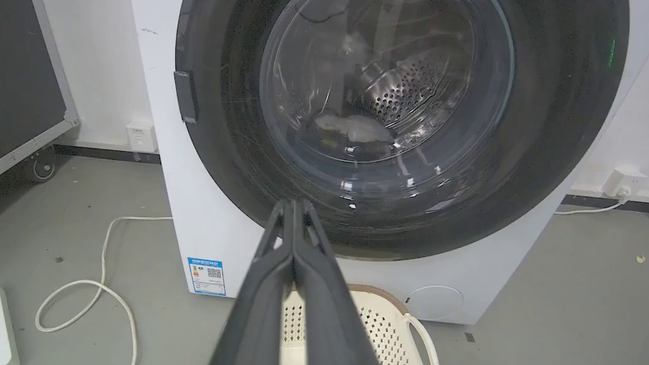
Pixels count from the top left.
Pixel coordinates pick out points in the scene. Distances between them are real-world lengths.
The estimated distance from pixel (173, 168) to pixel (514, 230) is 54.4cm.
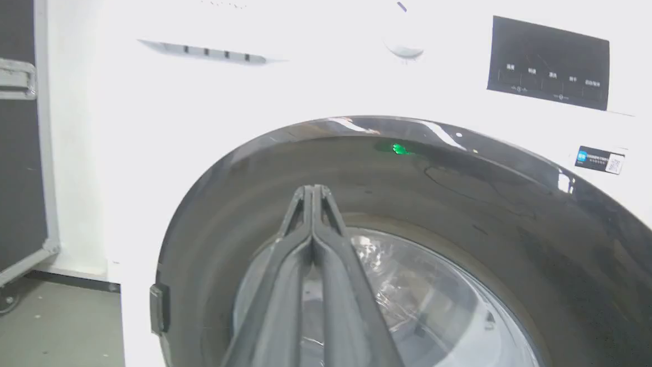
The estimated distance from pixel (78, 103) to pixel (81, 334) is 70.5cm.
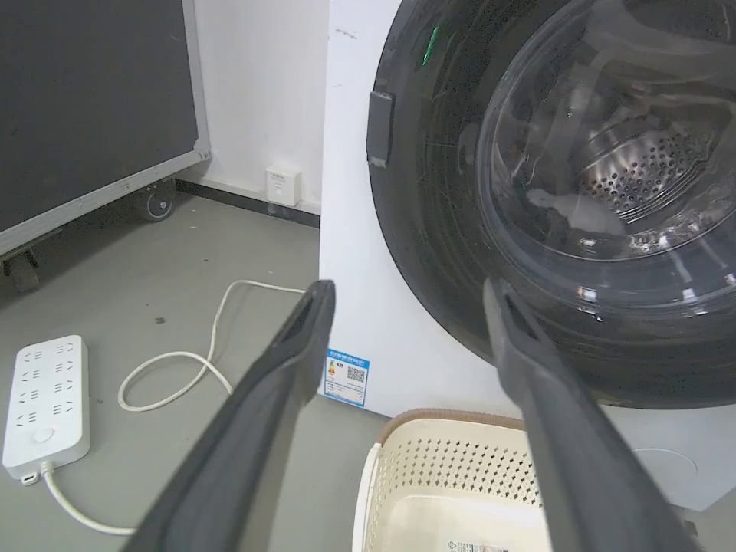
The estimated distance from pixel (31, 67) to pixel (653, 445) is 112.1cm.
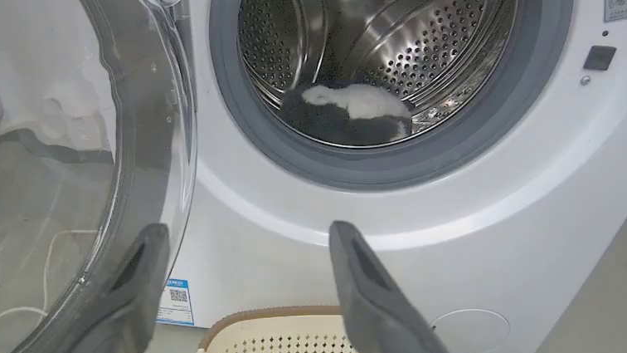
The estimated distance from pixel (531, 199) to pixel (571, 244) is 8.8cm.
